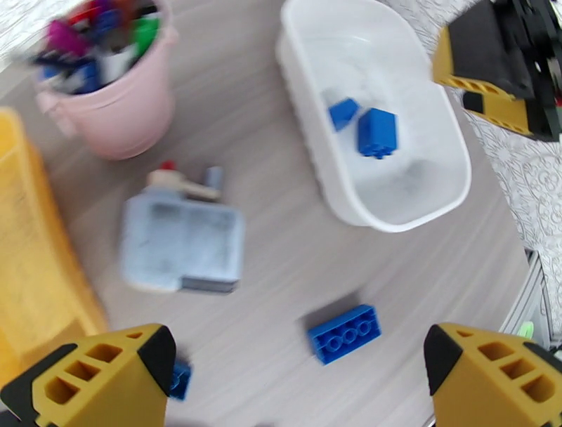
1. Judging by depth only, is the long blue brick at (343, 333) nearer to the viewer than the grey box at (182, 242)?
no
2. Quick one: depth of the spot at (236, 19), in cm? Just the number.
28.0
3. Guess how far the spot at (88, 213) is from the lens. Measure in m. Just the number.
0.204
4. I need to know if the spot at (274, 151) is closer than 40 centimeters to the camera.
yes
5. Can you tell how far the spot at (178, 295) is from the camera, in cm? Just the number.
22.1
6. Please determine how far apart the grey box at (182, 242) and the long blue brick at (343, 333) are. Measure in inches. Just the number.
6.2
